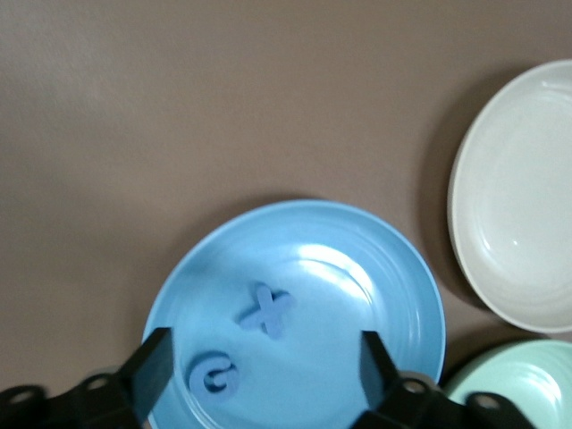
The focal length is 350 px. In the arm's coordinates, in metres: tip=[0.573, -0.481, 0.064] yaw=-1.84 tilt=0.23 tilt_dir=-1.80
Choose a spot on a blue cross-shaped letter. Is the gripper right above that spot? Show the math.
Blue cross-shaped letter: pixel (273, 306)
Spot straight below the gripper: (252, 309)
Offset right in the picture ≈ 0.013 m
Offset up in the picture ≈ 0.002 m
Picture right, in the arm's axes = (cos(yaw), sin(yaw)) = (cos(-1.84), sin(-1.84)) = (-0.266, -0.964)
Picture up, in the arm's axes = (-sin(yaw), cos(yaw)) = (0.964, -0.266)
Move = offset right · picture right + offset up · picture up = 0.013 · (-0.266, -0.964) + 0.002 · (0.964, -0.266) = (-0.002, -0.013) m
Target = tip + move = (0.573, -0.481) + (-0.002, -0.013) = (0.571, -0.494) m
Distance to move = √((-0.002)² + (-0.013)²) = 0.013 m
Lined up (within 0.02 m)? 0.013 < 0.02, so yes
